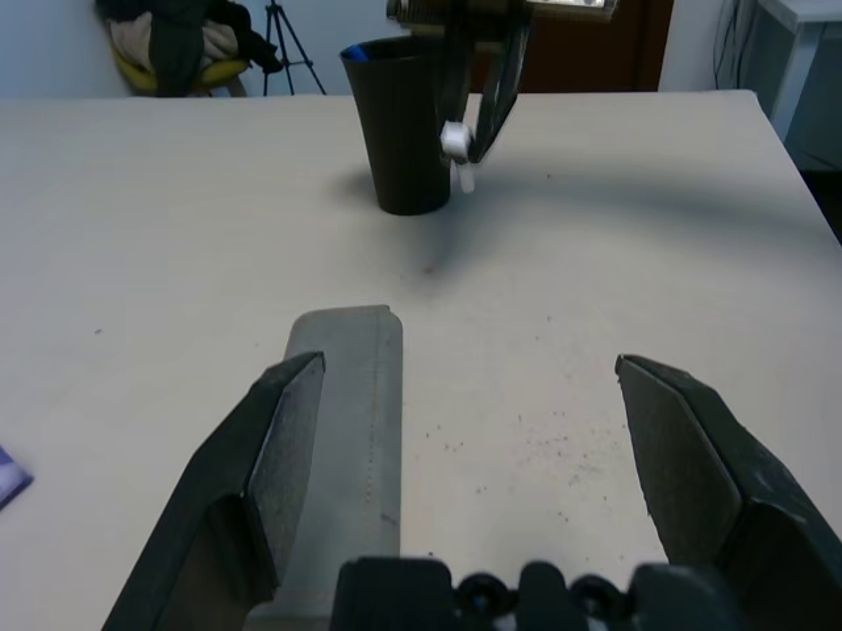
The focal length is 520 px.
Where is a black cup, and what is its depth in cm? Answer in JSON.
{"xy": [392, 71], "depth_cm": 33.2}
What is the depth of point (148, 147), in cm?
61.7
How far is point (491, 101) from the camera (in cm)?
26.3
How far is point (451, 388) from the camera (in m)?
0.254
